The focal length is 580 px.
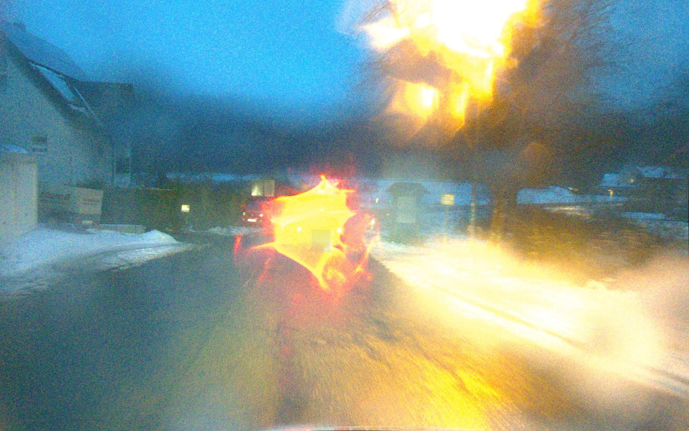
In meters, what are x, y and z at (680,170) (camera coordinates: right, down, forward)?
(9.45, -1.12, 16.55)

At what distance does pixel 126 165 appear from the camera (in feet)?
126

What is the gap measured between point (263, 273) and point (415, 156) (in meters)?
8.53

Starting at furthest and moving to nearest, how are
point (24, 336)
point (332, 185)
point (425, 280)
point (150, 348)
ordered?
point (332, 185)
point (425, 280)
point (24, 336)
point (150, 348)

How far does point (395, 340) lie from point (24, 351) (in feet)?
14.1

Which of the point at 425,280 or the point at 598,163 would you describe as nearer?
the point at 425,280

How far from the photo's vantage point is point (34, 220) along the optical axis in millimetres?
19069

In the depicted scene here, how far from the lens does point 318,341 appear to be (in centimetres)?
741

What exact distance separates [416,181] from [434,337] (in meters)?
21.1

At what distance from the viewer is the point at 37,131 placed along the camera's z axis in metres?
31.4

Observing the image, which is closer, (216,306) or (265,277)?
(216,306)

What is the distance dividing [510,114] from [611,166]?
444 cm

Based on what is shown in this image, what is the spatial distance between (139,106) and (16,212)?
23134 millimetres

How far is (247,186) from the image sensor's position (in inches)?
1853

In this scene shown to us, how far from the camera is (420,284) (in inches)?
506

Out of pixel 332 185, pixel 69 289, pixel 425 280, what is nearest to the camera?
pixel 69 289

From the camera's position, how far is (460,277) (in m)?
13.6

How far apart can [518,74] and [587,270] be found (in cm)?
496

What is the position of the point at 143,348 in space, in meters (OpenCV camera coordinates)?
(-2.40, 1.51, 6.73)

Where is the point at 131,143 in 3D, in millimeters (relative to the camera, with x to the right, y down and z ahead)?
(-14571, -4369, 38523)

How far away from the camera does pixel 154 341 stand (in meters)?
6.94

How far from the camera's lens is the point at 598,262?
11688mm

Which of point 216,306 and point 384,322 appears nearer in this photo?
point 384,322
